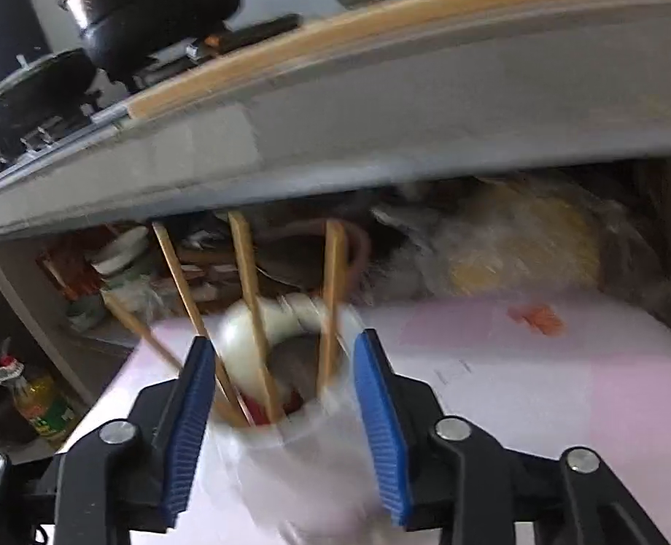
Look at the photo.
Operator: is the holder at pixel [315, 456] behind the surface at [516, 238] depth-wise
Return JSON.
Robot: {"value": false}
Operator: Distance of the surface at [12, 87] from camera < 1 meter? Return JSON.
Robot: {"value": true}
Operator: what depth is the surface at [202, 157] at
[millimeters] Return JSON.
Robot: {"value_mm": 352}
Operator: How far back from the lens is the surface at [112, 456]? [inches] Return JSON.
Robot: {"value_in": 2.7}
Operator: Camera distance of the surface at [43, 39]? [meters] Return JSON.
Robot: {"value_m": 1.025}
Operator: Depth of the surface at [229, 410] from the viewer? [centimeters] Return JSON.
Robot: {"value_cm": 25.2}
